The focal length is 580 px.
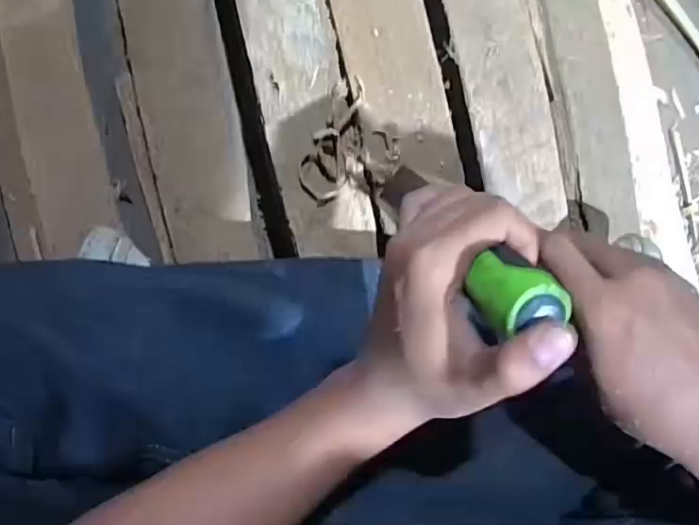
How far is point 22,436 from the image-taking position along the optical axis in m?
0.225

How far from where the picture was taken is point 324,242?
0.467 meters

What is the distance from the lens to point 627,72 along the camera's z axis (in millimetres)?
558

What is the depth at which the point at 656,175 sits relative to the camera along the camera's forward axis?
0.592 m

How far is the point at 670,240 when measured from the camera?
0.624 meters

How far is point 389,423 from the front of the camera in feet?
0.896

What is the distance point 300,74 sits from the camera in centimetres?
43.6

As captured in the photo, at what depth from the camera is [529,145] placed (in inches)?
18.40

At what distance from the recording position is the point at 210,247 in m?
0.453
